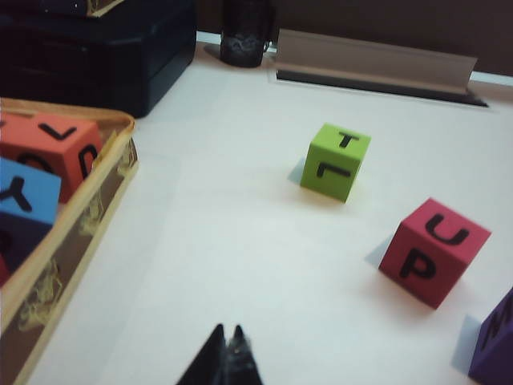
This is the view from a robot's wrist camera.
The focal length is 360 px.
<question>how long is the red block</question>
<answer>Around 71 mm</answer>
